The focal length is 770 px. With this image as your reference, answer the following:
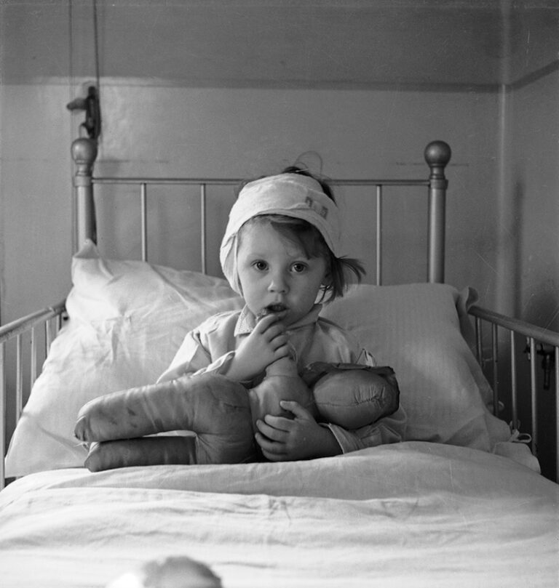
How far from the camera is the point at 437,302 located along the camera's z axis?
1535 millimetres

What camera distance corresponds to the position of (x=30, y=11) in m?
1.74

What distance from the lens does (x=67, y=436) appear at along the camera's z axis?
1.31 m

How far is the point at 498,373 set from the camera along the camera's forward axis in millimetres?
1926

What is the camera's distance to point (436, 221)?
1852mm

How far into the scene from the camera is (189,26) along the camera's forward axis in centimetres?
185

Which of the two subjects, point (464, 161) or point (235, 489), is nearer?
point (235, 489)

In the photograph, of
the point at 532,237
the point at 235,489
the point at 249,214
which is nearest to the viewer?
the point at 235,489

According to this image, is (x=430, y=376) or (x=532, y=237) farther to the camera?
(x=532, y=237)

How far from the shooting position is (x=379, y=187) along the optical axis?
187 cm

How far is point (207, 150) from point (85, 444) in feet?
3.06

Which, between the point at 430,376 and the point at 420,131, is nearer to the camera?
the point at 430,376

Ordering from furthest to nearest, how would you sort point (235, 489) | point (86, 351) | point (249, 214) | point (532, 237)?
1. point (532, 237)
2. point (86, 351)
3. point (249, 214)
4. point (235, 489)

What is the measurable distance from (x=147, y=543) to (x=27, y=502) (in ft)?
0.69

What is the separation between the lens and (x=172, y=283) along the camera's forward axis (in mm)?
1608

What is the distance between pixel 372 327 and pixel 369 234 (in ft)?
1.84

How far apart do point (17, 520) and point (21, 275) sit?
3.66ft

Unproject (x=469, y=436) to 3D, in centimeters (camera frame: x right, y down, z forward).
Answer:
(32, 24, 132)

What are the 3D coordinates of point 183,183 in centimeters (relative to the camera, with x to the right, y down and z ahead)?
(-23, -27, 185)

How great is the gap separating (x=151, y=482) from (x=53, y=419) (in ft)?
1.47

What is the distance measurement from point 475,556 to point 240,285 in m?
0.64

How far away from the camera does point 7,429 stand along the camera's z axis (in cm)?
181

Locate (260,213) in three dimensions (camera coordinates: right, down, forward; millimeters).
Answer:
(-29, -126, 1199)
